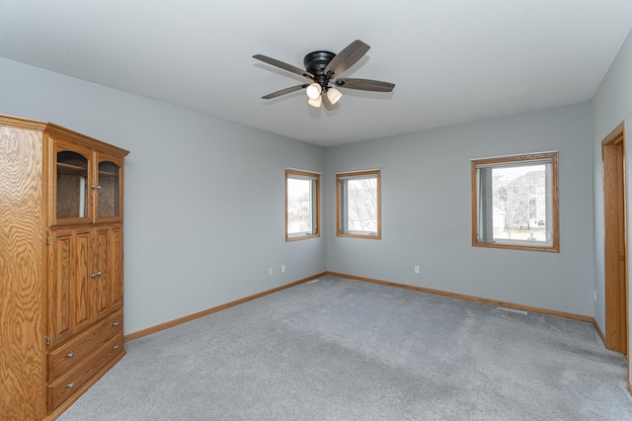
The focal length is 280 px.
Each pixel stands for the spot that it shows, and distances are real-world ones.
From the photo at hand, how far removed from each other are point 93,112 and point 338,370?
3.36 meters

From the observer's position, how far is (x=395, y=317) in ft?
11.7

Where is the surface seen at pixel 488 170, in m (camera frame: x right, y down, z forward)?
(2.51, -0.58, 4.13)

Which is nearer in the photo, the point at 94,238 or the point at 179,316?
the point at 94,238

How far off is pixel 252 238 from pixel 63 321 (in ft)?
8.19

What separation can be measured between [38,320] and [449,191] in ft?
15.6

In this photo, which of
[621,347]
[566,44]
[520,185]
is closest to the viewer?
[566,44]

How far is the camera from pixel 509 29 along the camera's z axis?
198cm

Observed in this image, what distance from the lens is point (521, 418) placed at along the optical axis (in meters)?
1.84

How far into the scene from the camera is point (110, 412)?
1935 millimetres

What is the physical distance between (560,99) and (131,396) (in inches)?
202

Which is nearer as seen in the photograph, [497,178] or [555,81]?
[555,81]

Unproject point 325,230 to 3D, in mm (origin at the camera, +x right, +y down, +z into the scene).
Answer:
(193, 417, 5836)

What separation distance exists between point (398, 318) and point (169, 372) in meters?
2.53

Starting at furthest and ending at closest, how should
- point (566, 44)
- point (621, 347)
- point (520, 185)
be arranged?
point (520, 185)
point (621, 347)
point (566, 44)

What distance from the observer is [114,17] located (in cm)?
184

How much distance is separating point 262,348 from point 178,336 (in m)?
1.00

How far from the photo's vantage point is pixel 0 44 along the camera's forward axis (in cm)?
216

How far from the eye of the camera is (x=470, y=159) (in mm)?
4191

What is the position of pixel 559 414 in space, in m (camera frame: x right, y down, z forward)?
(1.61, 1.35, 1.88)

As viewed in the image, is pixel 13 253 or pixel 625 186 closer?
pixel 13 253

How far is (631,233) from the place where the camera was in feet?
6.92

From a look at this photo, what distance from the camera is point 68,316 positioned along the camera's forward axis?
6.82ft
